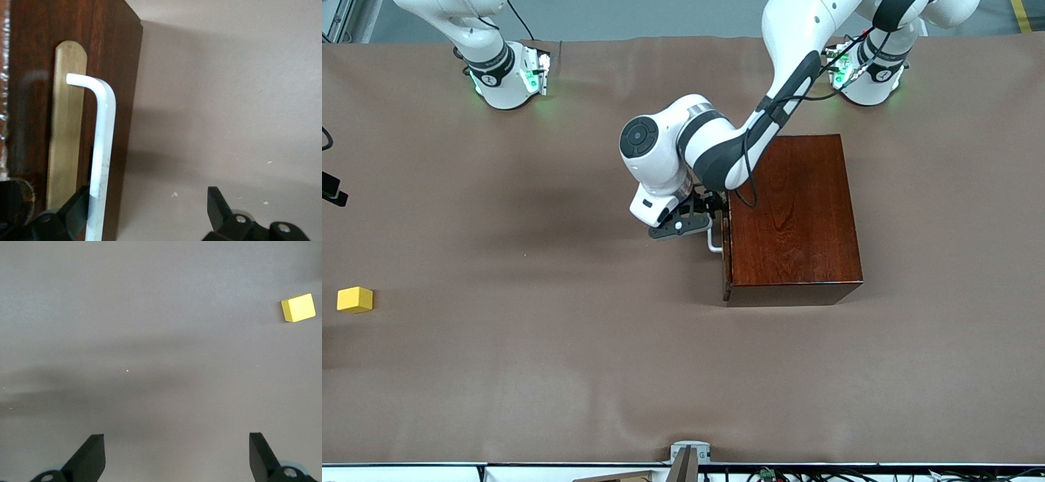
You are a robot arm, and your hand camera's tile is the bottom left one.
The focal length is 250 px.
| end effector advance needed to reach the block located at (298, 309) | 363 millimeters. |
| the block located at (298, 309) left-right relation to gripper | Right. |
